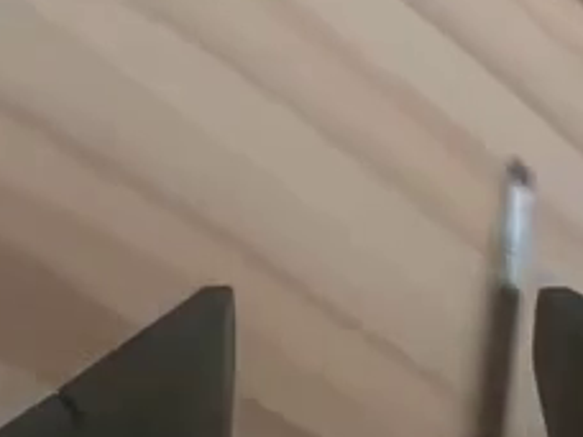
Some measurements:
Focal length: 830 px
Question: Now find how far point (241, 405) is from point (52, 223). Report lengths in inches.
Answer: 2.2

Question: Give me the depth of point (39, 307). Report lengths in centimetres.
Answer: 17.1

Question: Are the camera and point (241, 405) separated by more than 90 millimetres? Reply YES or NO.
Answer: YES.

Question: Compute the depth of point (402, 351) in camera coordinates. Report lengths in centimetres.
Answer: 20.7

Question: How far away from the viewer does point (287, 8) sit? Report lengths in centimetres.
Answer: 21.6

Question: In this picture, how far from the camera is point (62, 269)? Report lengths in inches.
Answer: 6.9

